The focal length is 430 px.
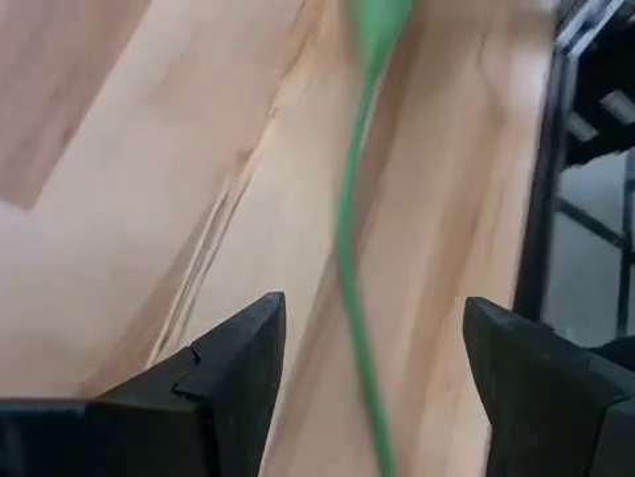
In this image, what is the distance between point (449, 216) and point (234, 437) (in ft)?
0.457

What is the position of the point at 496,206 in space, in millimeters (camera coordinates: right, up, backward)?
(85, 15, -197)

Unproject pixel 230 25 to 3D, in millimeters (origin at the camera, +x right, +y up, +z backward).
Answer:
(-30, 75, -154)

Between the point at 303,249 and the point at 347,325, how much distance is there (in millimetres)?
31

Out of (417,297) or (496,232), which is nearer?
(417,297)

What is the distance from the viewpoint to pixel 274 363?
9.3 cm

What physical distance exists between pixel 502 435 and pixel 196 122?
0.124 metres

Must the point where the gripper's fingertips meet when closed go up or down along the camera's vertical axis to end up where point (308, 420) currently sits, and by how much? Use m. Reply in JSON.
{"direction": "down", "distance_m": 0.040}

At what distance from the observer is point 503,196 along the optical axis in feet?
0.657

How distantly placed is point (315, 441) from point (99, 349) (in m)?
0.073

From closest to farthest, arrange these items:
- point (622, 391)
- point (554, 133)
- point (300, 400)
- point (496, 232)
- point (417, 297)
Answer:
1. point (622, 391)
2. point (300, 400)
3. point (417, 297)
4. point (496, 232)
5. point (554, 133)

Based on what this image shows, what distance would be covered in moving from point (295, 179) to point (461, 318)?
0.294 ft

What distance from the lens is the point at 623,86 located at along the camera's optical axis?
37.0 cm

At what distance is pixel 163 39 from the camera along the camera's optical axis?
0.143 m

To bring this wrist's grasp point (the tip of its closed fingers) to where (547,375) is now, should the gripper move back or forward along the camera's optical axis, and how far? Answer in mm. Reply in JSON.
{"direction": "back", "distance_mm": 40}

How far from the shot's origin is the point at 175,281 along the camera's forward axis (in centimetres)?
13.1

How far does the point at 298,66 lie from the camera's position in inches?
6.43

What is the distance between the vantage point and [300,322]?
0.146 m

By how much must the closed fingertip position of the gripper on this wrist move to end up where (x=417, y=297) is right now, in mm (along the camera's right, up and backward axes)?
(24, -3, -60)

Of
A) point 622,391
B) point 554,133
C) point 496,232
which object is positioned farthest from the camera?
point 554,133

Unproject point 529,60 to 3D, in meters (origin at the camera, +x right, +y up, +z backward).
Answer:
(0.117, 0.098, -0.229)

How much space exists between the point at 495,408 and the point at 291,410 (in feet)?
0.236

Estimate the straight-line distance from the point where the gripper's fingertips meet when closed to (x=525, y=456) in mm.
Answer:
44

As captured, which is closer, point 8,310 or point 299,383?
point 8,310

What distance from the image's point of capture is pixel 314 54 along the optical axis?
167 millimetres

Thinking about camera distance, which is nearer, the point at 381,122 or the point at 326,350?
the point at 326,350

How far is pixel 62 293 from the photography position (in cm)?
11.9
